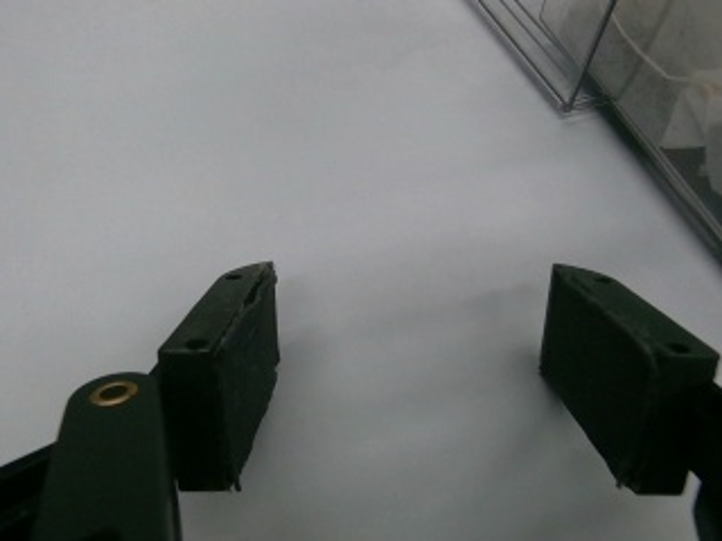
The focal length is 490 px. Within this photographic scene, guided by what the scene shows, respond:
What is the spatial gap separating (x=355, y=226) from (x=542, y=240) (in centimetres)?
4.9

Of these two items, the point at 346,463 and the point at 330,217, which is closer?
the point at 346,463

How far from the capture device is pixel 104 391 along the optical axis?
63 millimetres

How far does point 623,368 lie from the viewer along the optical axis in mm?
71

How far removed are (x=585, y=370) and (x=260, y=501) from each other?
0.217 feet

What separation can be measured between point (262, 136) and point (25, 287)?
75 millimetres

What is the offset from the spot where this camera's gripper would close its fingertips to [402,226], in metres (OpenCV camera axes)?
(0.001, -0.019, 0.016)

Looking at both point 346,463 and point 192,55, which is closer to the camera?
point 346,463

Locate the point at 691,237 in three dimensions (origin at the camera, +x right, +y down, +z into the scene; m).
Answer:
(0.085, -0.008, 0.125)

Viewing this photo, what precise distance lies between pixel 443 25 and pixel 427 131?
5.2cm

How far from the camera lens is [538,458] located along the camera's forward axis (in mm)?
99

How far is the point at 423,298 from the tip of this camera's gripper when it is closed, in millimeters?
7

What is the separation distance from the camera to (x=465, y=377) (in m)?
0.108

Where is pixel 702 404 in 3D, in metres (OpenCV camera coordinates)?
(0.046, 0.018, 0.065)

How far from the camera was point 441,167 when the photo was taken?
13.9 cm

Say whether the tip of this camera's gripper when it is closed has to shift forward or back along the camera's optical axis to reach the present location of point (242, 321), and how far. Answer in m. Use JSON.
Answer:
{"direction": "back", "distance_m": 0.039}

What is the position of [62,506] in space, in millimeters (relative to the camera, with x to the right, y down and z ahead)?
(-28, 22, 46)

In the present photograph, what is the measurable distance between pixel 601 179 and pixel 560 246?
0.027 metres

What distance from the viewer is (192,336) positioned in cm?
6.8

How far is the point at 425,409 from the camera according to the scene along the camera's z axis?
0.105m

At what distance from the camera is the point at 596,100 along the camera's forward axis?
146 mm

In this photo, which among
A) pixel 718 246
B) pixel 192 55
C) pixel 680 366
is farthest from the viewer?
pixel 192 55

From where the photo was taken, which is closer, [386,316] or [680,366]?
[680,366]

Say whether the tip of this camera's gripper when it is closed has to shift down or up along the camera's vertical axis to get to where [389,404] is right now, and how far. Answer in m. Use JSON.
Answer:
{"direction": "down", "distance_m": 0.021}

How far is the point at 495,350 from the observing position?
4.38 inches

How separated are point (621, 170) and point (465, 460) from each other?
9.3cm

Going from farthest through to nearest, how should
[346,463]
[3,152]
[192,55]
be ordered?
[192,55] > [3,152] > [346,463]
